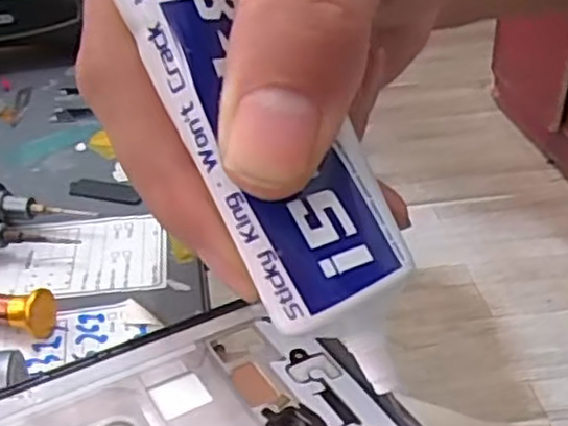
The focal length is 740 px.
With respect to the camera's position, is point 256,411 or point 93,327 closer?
point 256,411

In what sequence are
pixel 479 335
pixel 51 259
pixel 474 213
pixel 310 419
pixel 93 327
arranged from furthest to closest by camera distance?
1. pixel 474 213
2. pixel 479 335
3. pixel 51 259
4. pixel 93 327
5. pixel 310 419

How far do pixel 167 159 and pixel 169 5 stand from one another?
0.092ft

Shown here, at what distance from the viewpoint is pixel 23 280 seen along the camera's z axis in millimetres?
222

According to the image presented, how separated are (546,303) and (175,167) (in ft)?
4.146

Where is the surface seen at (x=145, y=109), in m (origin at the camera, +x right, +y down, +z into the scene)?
(-0.027, -0.020, 0.142)

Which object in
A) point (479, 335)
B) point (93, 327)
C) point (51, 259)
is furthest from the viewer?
point (479, 335)

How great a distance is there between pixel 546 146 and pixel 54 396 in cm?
160.6

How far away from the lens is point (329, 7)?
12.7cm

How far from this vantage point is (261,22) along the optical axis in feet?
0.421

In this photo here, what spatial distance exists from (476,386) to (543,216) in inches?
19.64

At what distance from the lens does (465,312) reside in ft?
4.165

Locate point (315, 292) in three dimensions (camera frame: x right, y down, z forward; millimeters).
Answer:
(6, 15, 134)

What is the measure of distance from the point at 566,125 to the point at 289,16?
1552 mm

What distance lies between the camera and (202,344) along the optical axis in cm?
16.5

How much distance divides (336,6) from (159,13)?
0.032 metres

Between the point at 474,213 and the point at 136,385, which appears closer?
the point at 136,385

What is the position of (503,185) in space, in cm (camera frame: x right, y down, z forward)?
(47.0, -5.7, 161.9)

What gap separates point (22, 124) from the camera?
30.6 cm

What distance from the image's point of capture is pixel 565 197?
1547 millimetres

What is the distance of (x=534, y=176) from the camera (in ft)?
5.379

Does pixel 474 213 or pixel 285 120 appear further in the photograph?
pixel 474 213

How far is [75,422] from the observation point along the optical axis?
14.5 centimetres
